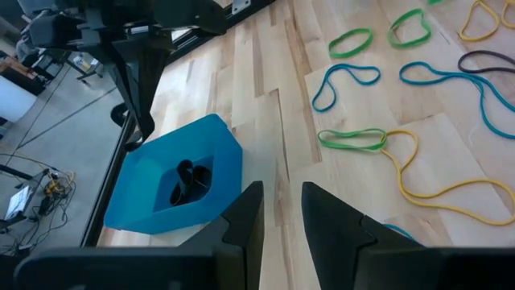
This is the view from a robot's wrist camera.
### Along whichever side is longest, how long is the blue bin? In inches, please. Tell me briefly.
8.0 inches.

### Camera-to-blue bin range? In inches, please. Tell me briefly.
About 14.8 inches.

